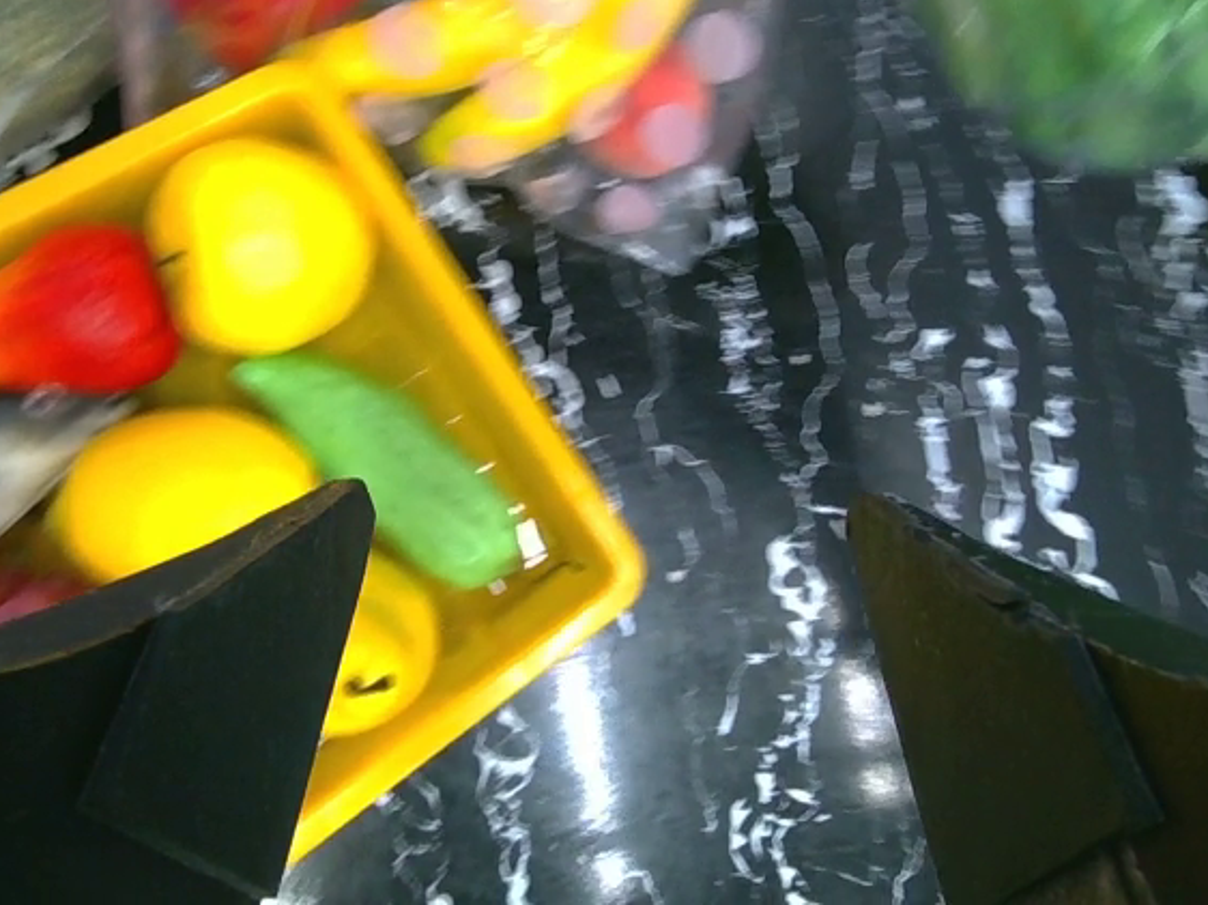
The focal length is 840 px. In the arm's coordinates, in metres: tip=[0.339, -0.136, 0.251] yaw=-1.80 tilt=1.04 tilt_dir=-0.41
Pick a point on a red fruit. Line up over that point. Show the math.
Red fruit: pixel (74, 319)
Where the gripper would land: (471, 510)
Gap right in the picture ≈ -0.139 m
Gap up in the picture ≈ 0.061 m
Picture right, in the arm's axes = (cos(yaw), sin(yaw)) = (cos(-1.80), sin(-1.80)) = (-0.227, -0.974)
Picture up, in the arm's axes = (-sin(yaw), cos(yaw)) = (0.974, -0.227)
Move = gap right · picture right + gap up · picture up = -0.139 · (-0.227, -0.974) + 0.061 · (0.974, -0.227) = (0.091, 0.122) m
Target = tip + move = (0.339, -0.136) + (0.091, 0.122) = (0.430, -0.014) m
Distance to move = √(0.091² + 0.122²) = 0.152 m
Lined up already (within 0.02 m)? 0.152 ≥ 0.02, so no
